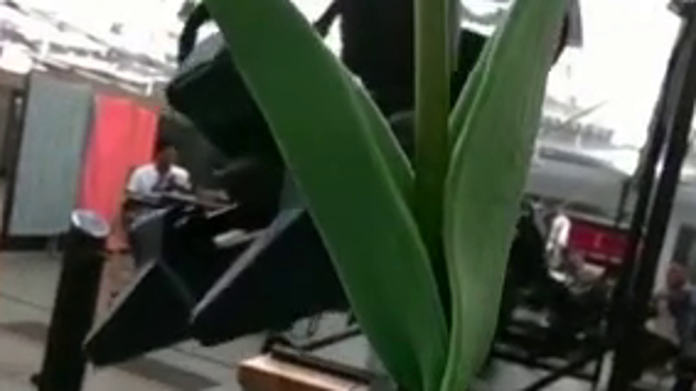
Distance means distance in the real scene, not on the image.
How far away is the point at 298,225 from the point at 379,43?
10.3cm

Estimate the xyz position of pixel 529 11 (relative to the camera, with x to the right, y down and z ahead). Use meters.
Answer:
(0.024, -0.024, 0.107)

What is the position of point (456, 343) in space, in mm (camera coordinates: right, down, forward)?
(13, 18, 95)

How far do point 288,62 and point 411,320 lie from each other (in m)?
0.035

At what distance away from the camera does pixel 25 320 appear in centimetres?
500.5

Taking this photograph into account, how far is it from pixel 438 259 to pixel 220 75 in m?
0.233

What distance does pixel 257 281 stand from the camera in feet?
0.842

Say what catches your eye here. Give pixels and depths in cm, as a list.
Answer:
- long leaves [301,129]: 10.0 cm

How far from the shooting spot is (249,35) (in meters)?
0.101

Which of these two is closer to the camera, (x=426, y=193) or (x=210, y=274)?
(x=426, y=193)

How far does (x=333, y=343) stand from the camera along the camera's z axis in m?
2.065

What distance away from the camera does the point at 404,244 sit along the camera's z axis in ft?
0.317

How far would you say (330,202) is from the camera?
3.92 inches

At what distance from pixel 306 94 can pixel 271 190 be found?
22.8cm

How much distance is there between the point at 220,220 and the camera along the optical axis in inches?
13.20

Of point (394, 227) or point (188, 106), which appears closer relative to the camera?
point (394, 227)

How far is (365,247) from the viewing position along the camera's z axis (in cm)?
9.8
